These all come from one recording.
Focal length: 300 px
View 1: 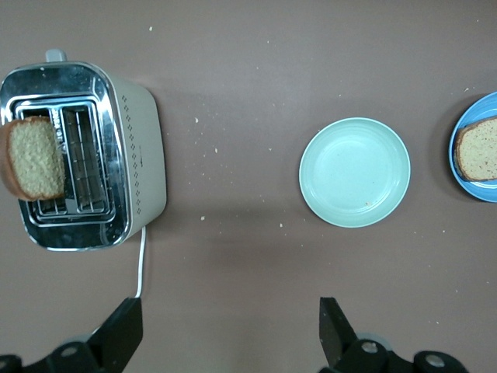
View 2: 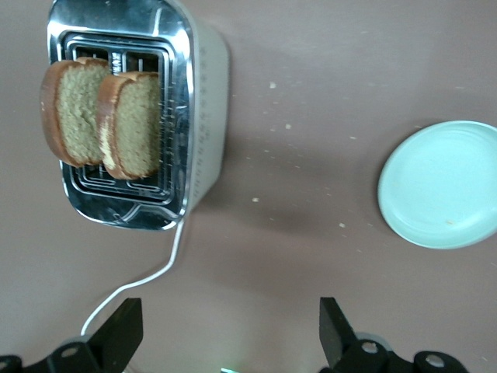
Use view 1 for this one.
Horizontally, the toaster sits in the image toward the left.
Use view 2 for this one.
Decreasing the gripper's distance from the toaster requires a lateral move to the left.
